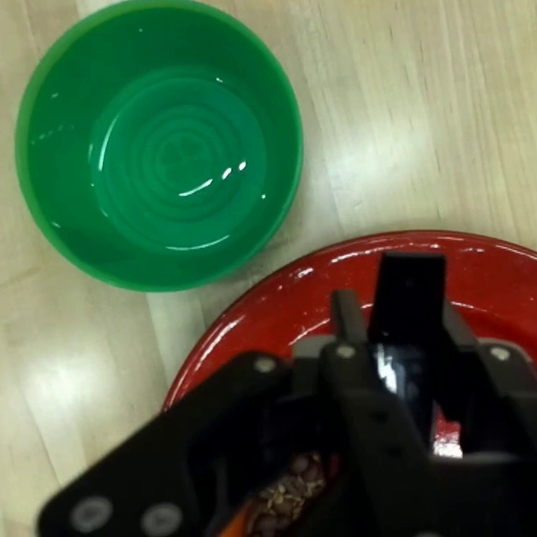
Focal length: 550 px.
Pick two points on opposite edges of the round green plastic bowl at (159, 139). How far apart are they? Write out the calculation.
Real size ≈ 12.2 cm
Opposite edges: (16, 145), (302, 145)
Size in the image = 302 − 16 = 286 px
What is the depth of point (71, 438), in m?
0.296
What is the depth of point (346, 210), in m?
0.279
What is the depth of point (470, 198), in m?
0.274
